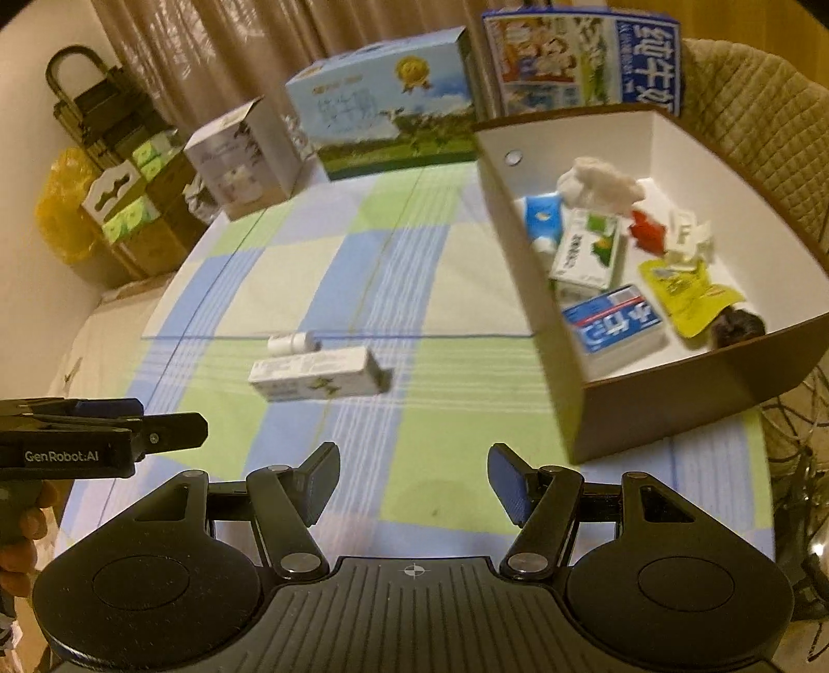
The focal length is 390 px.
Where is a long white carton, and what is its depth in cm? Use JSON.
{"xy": [315, 380], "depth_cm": 33.4}
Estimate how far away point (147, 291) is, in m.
1.184
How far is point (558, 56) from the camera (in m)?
0.383
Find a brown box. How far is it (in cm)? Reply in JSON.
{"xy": [652, 408], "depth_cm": 19.3}
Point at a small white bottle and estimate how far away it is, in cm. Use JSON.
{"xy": [291, 342], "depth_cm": 38.0}
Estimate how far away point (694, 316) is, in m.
0.267
